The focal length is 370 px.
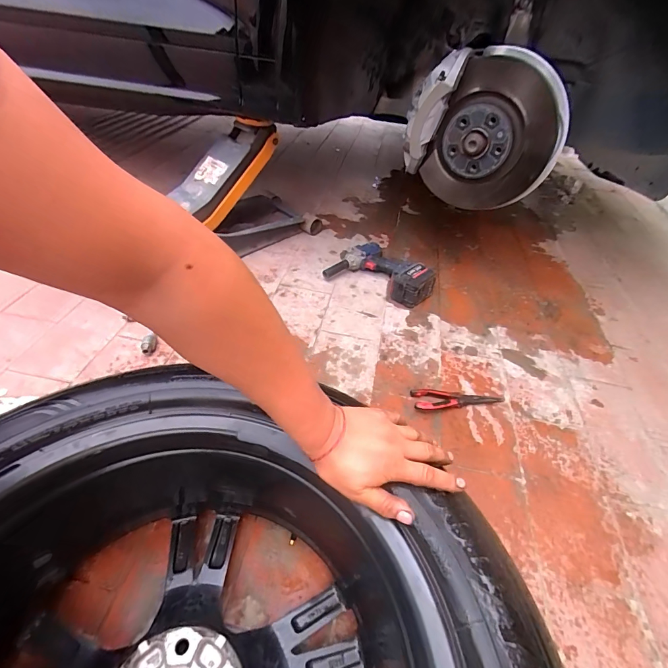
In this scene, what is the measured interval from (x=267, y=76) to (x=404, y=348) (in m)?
0.792

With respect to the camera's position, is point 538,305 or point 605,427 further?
point 538,305

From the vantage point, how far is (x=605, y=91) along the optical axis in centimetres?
105.3

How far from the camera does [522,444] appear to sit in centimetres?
75.9

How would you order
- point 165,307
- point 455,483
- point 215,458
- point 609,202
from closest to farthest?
point 165,307 → point 455,483 → point 215,458 → point 609,202

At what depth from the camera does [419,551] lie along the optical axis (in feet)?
1.210

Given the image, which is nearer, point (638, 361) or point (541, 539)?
point (541, 539)

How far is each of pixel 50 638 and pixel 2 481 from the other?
0.228 m

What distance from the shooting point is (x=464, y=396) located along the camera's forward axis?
2.697ft

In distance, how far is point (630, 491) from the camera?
2.319 ft

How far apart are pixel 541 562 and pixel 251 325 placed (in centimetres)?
62.9

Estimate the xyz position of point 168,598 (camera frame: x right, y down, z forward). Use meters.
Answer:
(-0.212, 0.338, 0.477)

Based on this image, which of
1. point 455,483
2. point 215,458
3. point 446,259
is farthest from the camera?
point 446,259

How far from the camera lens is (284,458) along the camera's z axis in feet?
1.481

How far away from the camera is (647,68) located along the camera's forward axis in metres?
0.957

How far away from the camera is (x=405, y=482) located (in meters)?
0.402

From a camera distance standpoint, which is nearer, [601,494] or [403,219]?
[601,494]

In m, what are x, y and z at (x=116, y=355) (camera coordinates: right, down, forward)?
(-0.493, 0.049, 0.847)

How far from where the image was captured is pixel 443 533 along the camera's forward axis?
0.373 meters

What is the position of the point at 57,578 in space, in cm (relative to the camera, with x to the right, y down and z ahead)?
(-35.1, 31.0, 47.5)

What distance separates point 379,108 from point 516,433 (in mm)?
1132

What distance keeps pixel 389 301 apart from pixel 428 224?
584mm

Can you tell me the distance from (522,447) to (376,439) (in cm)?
50.0
